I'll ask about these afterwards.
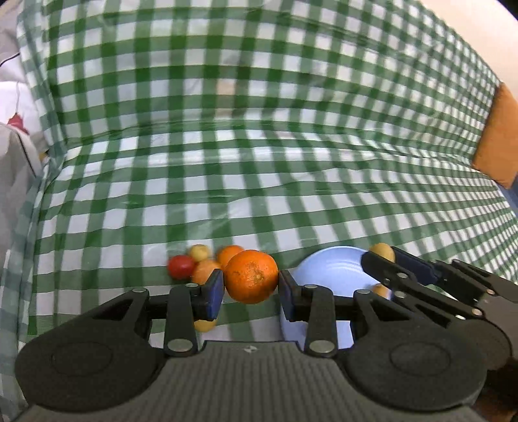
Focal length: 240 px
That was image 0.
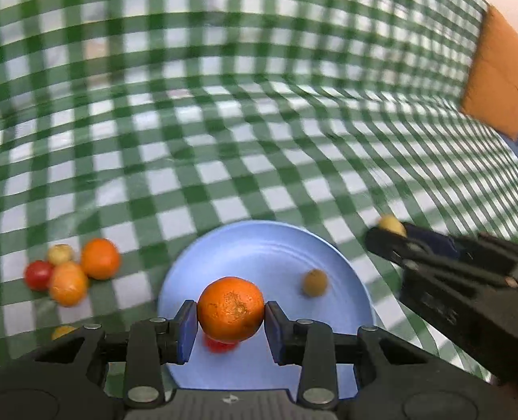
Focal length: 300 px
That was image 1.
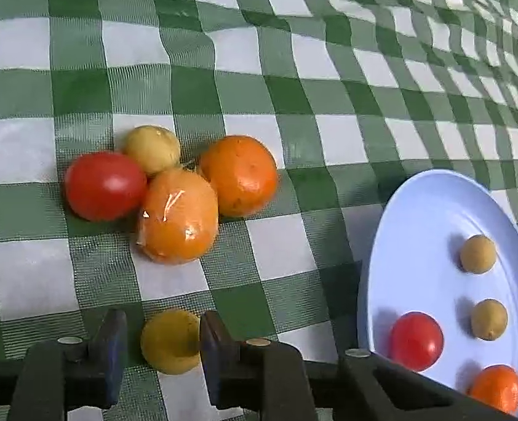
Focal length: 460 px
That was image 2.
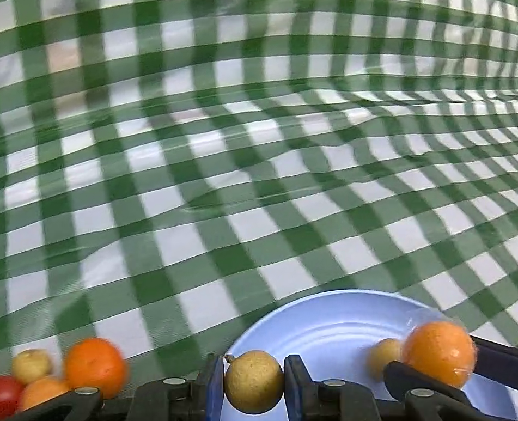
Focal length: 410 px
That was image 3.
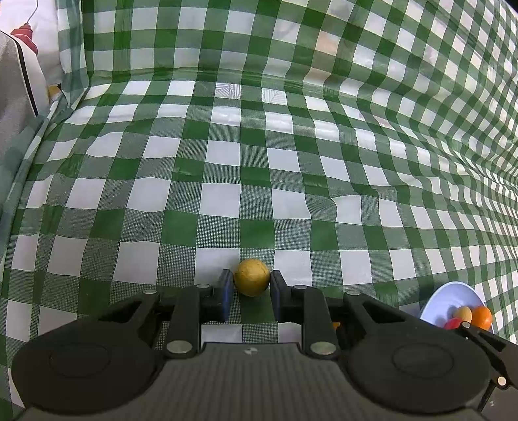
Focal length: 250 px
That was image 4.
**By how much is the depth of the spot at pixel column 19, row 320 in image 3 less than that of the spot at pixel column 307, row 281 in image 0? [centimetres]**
6.1 cm

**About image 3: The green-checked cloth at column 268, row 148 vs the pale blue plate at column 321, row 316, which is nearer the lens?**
the pale blue plate

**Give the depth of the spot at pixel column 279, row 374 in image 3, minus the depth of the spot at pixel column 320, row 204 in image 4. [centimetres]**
-9.2 cm

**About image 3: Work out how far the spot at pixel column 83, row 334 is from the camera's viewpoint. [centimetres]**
23.9 cm

